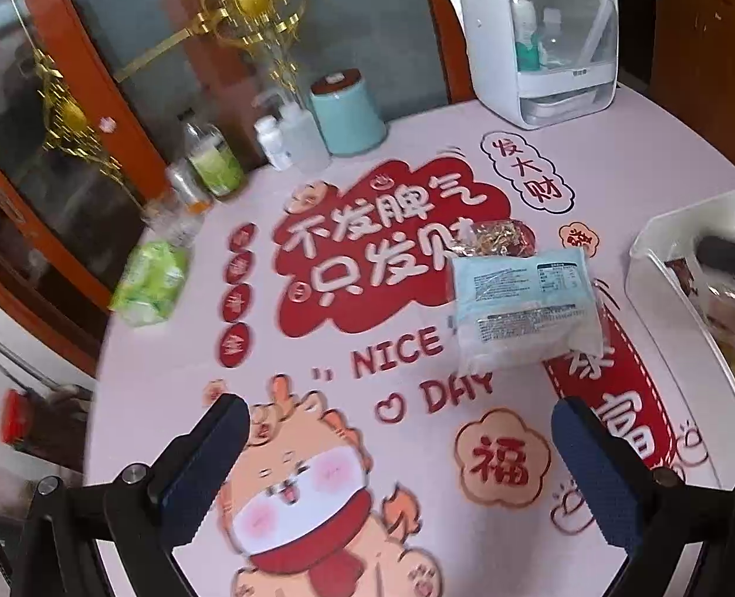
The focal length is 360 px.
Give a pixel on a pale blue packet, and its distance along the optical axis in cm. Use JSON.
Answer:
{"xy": [524, 309], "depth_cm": 31.6}

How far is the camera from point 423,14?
50.9 centimetres

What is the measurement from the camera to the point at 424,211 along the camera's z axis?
1.535 ft

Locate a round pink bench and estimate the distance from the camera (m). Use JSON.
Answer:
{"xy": [663, 150], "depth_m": 0.412}

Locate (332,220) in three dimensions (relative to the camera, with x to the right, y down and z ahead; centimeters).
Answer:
(-5.2, -11.3, 51.2)

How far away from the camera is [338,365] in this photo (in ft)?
1.22

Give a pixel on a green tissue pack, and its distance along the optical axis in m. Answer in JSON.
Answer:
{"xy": [149, 281], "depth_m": 0.505}

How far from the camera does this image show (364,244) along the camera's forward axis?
0.46 meters

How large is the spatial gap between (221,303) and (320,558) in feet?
1.16

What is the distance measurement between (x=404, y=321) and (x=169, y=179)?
51.9 centimetres

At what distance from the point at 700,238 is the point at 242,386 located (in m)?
0.57

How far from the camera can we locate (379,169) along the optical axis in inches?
21.80

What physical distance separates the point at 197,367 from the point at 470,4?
658 millimetres

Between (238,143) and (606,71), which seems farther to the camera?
(238,143)

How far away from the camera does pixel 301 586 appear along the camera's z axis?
0.25 meters

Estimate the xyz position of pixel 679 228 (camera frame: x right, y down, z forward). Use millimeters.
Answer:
(322, -73, 266)

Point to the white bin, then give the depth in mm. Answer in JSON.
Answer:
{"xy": [693, 319], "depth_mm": 198}

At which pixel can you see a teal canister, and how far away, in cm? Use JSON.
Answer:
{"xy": [345, 115], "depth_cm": 53.7}

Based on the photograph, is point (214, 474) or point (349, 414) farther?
point (349, 414)

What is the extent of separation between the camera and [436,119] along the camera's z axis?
60.4 cm

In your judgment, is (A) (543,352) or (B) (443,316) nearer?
(A) (543,352)

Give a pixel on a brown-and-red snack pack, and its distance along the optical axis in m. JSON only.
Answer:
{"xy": [497, 238], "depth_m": 0.371}

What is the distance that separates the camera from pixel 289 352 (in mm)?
401
